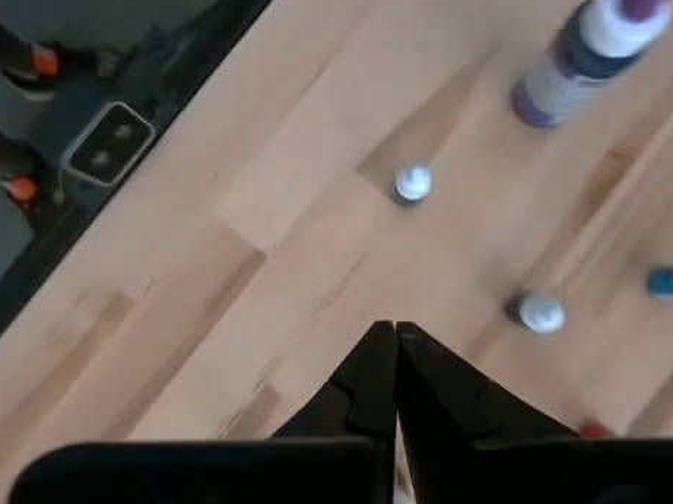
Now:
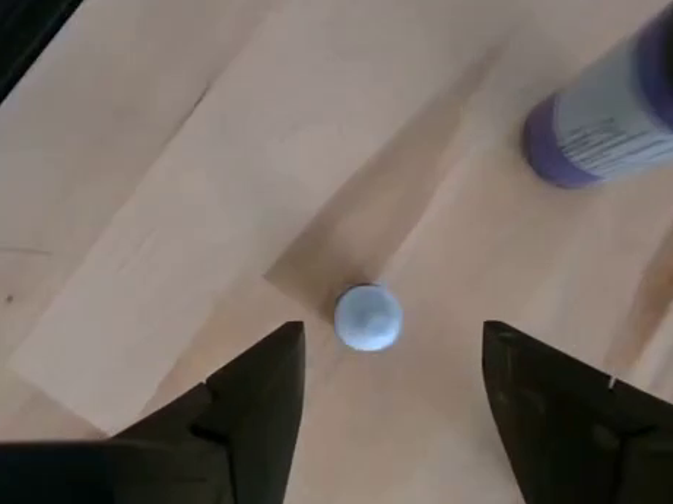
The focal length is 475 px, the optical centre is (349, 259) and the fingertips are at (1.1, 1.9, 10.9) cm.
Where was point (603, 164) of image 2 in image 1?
[549, 107]
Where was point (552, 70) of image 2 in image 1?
[528, 51]
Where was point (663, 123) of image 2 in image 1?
[566, 77]
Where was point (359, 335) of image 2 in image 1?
[406, 187]
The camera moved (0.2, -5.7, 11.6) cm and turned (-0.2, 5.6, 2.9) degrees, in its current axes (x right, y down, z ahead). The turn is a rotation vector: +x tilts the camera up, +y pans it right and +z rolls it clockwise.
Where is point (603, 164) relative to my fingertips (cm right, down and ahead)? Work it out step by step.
In image 1: (549, 107)
Lens distortion: small
With the camera's turn undone = (549, 107) rotated by (0.2, -5.6, -2.9) degrees = (489, 102)
Shift in x = 489 - 603 = -114 px
Pixels from centre = 489 - 349 = 140 px
Depth = (focal length * move right - pixels from centre * move ahead) / shift = (475 * 0.2 - 140 * 11.6) / (-114) = (95 - 1624) / (-114) = -1529 / (-114) = 13.4 cm
Right of the camera = (x - centre x) * depth / focal length = (603 - 349) * 13.4 / 475 = 7.2 cm
Down from the camera = (y - centre y) * depth / focal length = (164 - 259) * 13.4 / 475 = -2.7 cm
From the fingertips = (right, down, depth) - fingertips = (7.2, -2.7, 13.4) - (1.1, 1.9, 10.9) = (6.1, -4.6, 2.5) cm
Between the fingers? no
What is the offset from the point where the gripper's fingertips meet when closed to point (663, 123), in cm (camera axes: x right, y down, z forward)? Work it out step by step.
In image 1: (566, 77)
Lens distortion: small
With the camera's turn undone = (566, 77) rotated by (0.2, -5.6, -2.9) degrees = (503, 73)
Shift in x = 503 - 663 = -160 px
Pixels from centre = 503 - 349 = 154 px
Depth = (focal length * move right - pixels from centre * move ahead) / shift = (475 * 0.2 - 154 * 11.6) / (-160) = (95 - 1786.4) / (-160) = -1691.4 / (-160) = 10.6 cm
Right of the camera = (x - centre x) * depth / focal length = (663 - 349) * 10.6 / 475 = 7.0 cm
Down from the camera = (y - centre y) * depth / focal length = (123 - 259) * 10.6 / 475 = -3.0 cm
From the fingertips = (right, down, depth) - fingertips = (7.0, -3.0, 10.6) - (1.1, 1.9, 10.9) = (5.9, -4.9, -0.3) cm
Between the fingers? no
